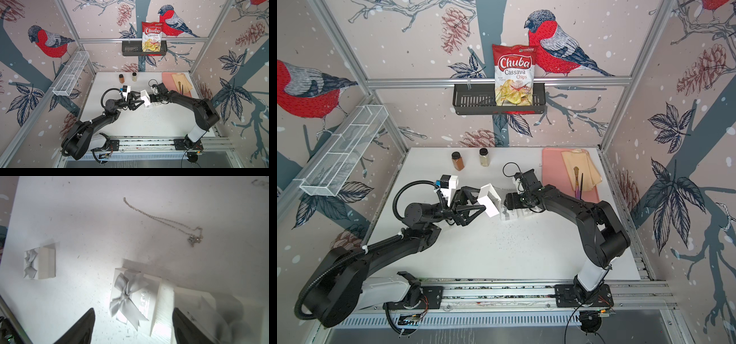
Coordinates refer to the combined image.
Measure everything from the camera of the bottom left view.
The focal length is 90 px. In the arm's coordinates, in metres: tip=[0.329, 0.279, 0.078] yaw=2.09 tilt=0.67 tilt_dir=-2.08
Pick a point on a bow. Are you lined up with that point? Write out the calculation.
Bow: pixel (29, 264)
Where the gripper would land if lowered straight down: (145, 299)
Offset right in the image: about -0.282 m
Offset up in the image: about 0.048 m
Image right, in the arm's axes = (cos(yaw), sin(yaw)) = (cos(2.09), sin(2.09)) = (-0.496, 0.868)
Image up, in the arm's axes = (-sin(yaw), cos(yaw)) = (-0.868, -0.496)
Move = offset right * image right + offset up * image up = -0.282 * (-0.496, 0.868) + 0.048 * (-0.868, -0.496) = (0.098, -0.269) m
Goal = tip + move = (0.329, 0.279) + (0.098, -0.269) = (0.427, 0.010) m
Distance to move = sqrt(0.098^2 + (-0.269)^2) = 0.286 m
Lined up (within 0.02 m)? 0.286 >= 0.02, so no
